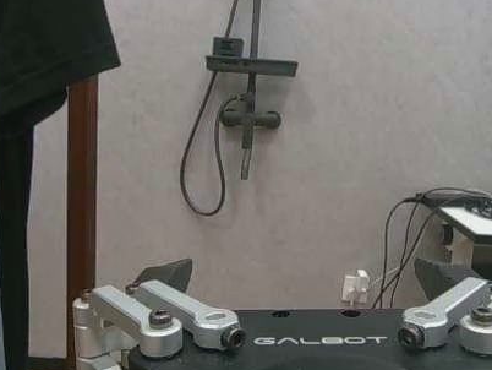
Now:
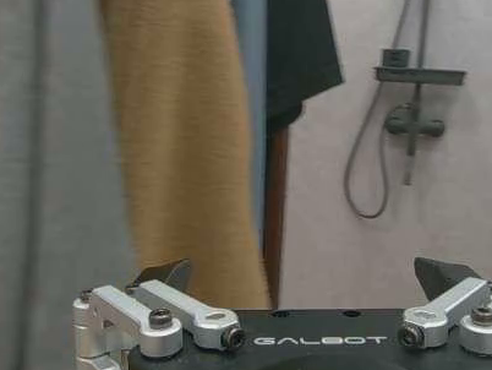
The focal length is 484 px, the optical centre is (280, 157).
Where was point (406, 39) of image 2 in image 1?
[239, 28]
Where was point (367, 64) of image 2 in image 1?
[200, 53]
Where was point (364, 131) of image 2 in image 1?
[199, 124]
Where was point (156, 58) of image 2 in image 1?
out of view
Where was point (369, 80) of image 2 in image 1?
[202, 70]
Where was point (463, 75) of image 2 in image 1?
[295, 66]
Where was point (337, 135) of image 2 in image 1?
[170, 129]
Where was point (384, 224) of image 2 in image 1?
[224, 221]
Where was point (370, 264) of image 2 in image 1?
[211, 263]
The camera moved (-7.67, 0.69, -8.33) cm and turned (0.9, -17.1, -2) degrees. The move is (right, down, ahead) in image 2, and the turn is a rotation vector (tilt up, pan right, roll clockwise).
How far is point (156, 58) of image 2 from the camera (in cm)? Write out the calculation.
Match in image 1: out of view, so can't triangulate
Depth by eye ≈ 27.0 cm
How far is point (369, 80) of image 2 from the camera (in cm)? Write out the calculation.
Match in image 1: (202, 70)
Lens distortion: small
Without the rotation = (202, 70) rotated by (-0.9, 17.1, 2) degrees = (350, 78)
Parallax in x = 350 − 369 = -19 px
Pixels from centre = 350 − 280 = 70 px
Depth = (focal length × move right − pixels from centre × move ahead) ÷ parallax = (484 × (-7.67) − 70 × (-8.33)) ÷ (-19) = (-3712.28 − (-583.1)) ÷ (-19) = -3129.18 ÷ (-19) = 164.7 cm
